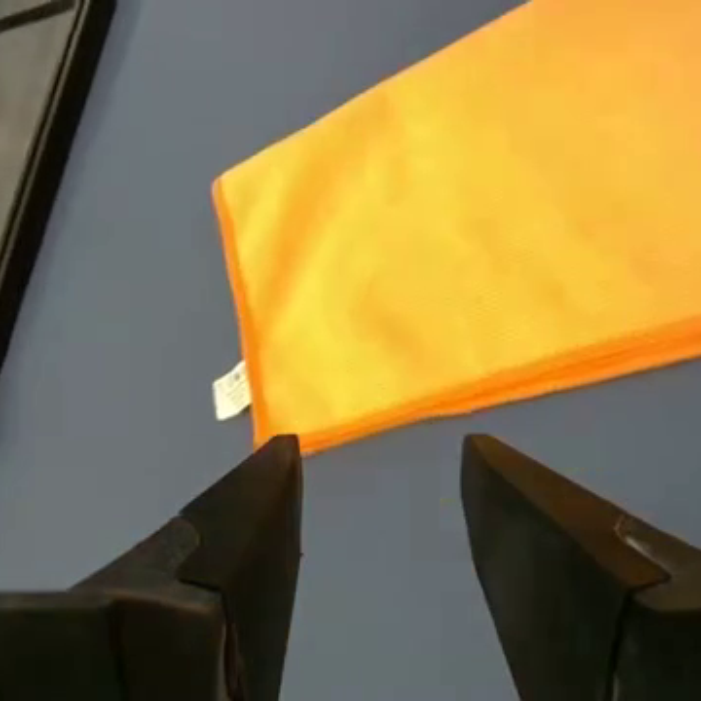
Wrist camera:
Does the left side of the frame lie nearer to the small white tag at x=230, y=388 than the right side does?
yes
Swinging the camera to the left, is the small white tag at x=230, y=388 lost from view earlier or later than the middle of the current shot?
later
